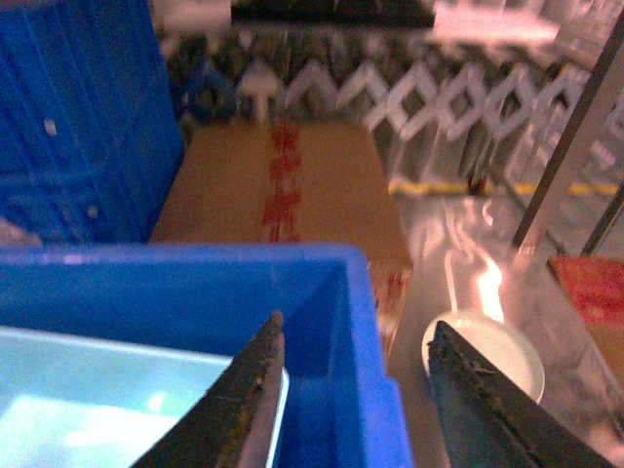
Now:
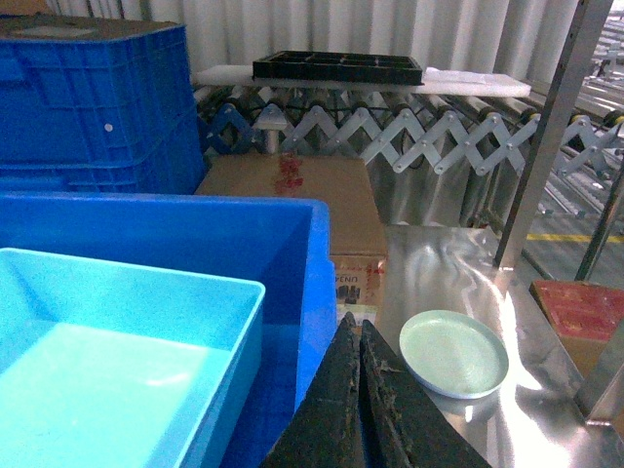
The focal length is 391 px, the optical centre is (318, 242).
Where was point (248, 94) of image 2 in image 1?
[226, 43]
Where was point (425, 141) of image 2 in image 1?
[437, 102]
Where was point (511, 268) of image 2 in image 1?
[532, 250]
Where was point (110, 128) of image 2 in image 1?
[52, 127]
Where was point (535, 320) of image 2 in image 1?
[563, 312]
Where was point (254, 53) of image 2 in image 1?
out of view
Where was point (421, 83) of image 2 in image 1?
[432, 27]
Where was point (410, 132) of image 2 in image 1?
[421, 90]
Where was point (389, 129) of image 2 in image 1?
[397, 88]
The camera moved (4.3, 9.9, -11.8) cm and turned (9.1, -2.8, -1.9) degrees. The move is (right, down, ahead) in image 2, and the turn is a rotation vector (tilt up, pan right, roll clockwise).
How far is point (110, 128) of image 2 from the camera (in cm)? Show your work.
Match in image 1: (52, 127)
Lens distortion: small
With the camera's turn undone = (52, 127) rotated by (-9.1, 2.8, 1.9) degrees = (90, 187)
Disparity in y = 187 - 128 = 59 px
Pixels from centre = 187 - 242 = -55 px
Depth = (focal length × move down - pixels from centre × move ahead) / disparity = (391 × 9.9 - (-55) × (-11.8)) / 59 = (3870.9 - 649) / 59 = 3221.9 / 59 = 54.6 cm
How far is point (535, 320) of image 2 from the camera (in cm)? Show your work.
Match in image 1: (563, 312)
Lens distortion: small
With the camera's turn undone = (563, 312) rotated by (-9.1, 2.8, 1.9) degrees = (599, 391)
Disparity in y = 391 - 320 = 71 px
Pixels from centre = 391 - 242 = 149 px
Depth = (focal length × move down - pixels from centre × move ahead) / disparity = (391 × 9.9 - 149 × (-11.8)) / 71 = (3870.9 - (-1758.2)) / 71 = 5629.1 / 71 = 79.3 cm
